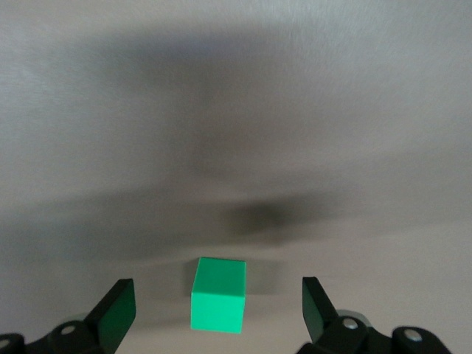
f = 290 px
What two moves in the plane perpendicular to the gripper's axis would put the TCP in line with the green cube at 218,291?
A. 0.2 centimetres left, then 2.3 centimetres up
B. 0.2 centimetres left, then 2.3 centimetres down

B

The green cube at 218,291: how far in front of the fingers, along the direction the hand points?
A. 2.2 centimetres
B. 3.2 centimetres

B

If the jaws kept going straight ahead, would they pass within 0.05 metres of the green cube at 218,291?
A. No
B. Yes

B

